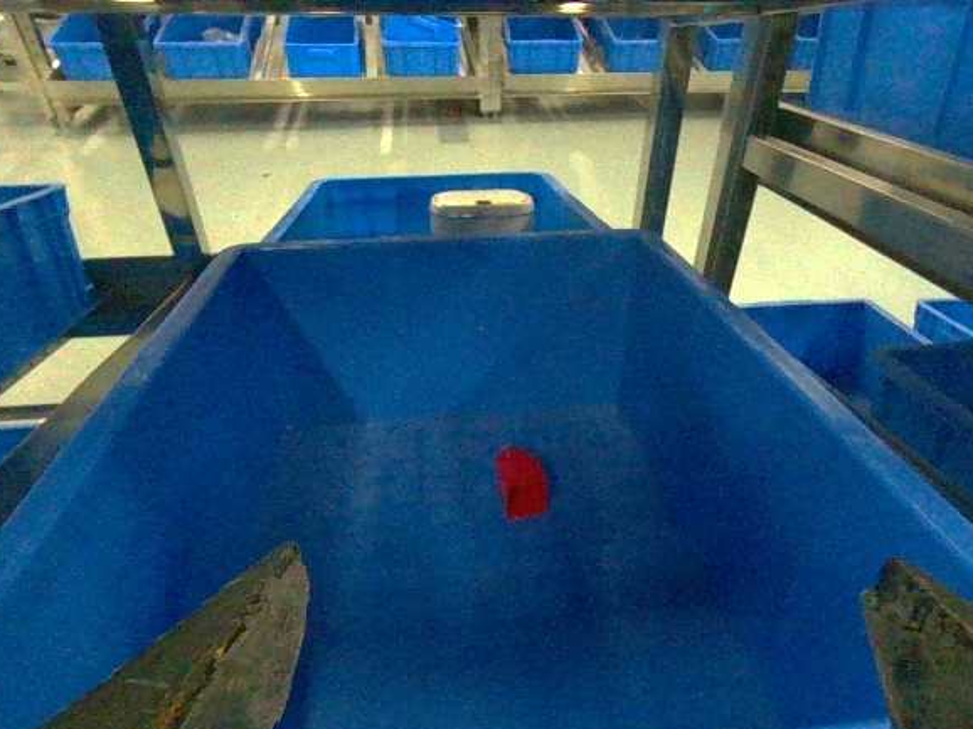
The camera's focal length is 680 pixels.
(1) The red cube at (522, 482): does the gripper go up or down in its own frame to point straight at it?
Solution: Down
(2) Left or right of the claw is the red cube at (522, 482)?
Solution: Left
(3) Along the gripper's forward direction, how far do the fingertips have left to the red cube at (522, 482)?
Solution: 33.7 centimetres
